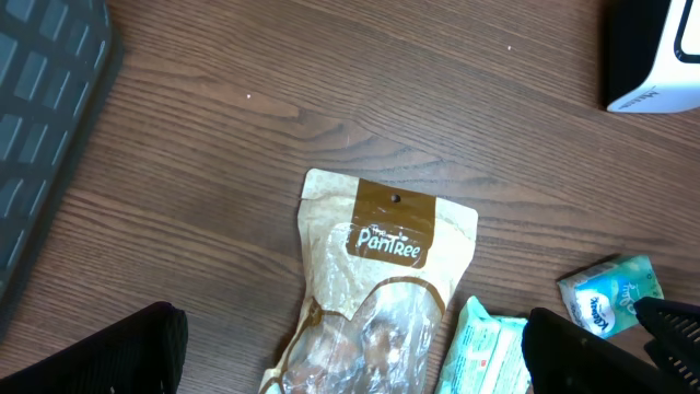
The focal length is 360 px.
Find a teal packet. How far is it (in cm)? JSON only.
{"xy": [602, 291], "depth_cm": 29.9}
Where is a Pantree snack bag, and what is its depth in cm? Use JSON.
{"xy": [389, 236], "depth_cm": 28.3}
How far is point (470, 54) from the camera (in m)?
0.32
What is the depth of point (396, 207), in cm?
29.2
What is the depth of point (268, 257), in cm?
29.8
